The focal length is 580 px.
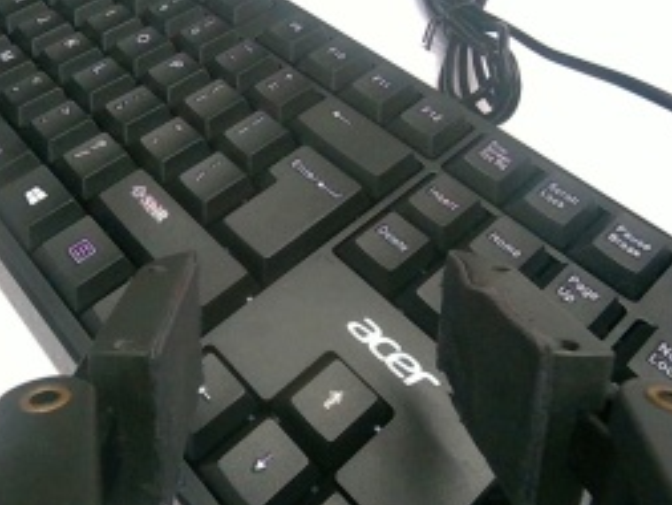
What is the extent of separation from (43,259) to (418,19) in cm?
17.5

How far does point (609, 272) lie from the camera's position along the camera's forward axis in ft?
0.47

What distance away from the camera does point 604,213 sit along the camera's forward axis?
15.2 cm

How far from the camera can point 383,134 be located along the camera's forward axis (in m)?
0.16

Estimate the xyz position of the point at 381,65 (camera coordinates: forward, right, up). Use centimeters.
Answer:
(17.9, 1.3, 5.7)

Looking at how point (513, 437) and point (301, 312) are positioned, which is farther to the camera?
point (301, 312)

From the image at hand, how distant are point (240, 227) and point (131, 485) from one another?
79mm

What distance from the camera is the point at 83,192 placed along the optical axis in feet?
0.48

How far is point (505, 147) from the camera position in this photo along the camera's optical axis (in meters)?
0.16

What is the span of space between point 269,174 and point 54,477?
10.9 centimetres

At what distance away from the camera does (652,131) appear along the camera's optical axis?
0.21 metres

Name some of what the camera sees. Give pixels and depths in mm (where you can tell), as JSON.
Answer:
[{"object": "coiled cable", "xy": [471, 27]}, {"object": "acer logo", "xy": [391, 352], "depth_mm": 129}, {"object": "keyboard", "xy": [147, 94], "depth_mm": 167}]

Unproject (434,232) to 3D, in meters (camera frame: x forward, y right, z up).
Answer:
(0.145, 0.023, 0.005)

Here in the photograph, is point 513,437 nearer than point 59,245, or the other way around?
point 513,437

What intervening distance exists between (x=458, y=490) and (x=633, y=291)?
6.4 cm

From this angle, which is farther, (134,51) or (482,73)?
(482,73)

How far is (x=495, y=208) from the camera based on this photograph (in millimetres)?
152

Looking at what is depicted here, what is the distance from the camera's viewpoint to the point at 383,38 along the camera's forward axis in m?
0.23
